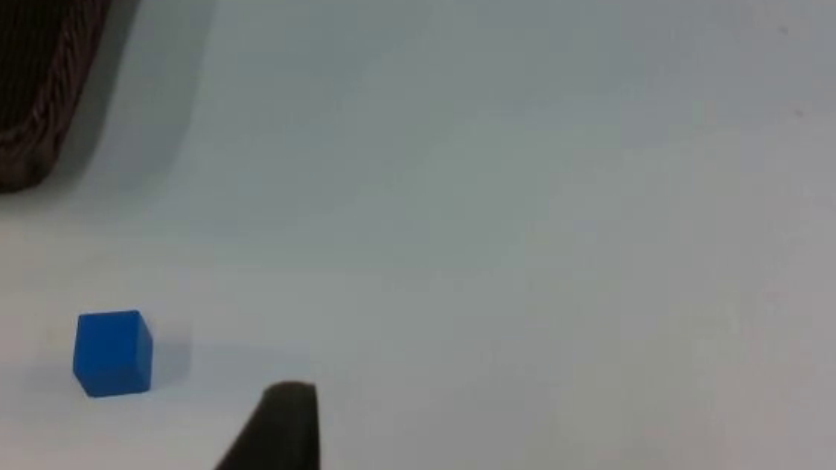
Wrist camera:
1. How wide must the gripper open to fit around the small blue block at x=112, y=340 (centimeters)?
3.6 cm wide.
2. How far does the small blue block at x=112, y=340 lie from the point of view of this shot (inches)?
Approximately 16.5 in.
